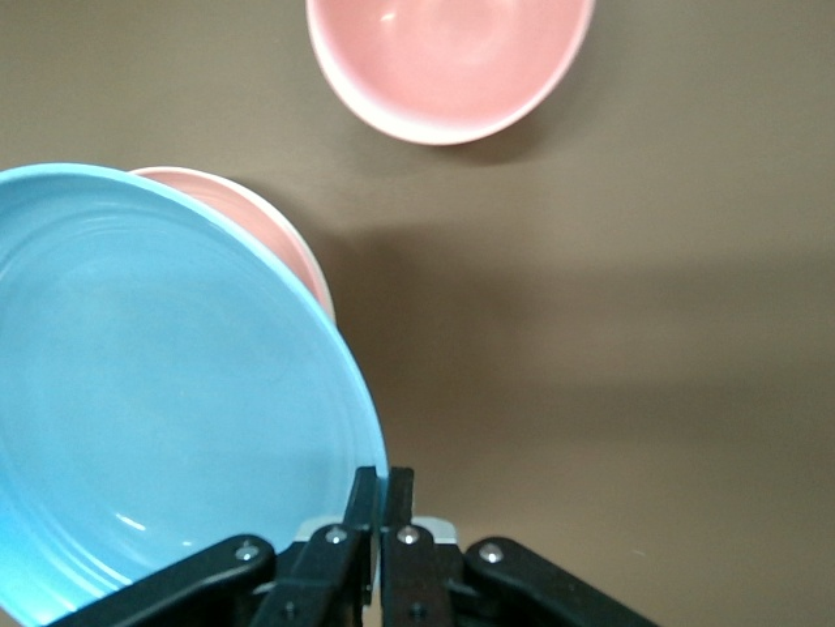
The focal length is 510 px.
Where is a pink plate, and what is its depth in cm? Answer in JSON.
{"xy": [433, 71], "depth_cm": 28.4}
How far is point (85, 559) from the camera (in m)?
0.192
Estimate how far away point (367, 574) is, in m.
0.127
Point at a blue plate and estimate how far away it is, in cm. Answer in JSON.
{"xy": [187, 408], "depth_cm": 17.9}
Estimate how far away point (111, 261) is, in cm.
16.6
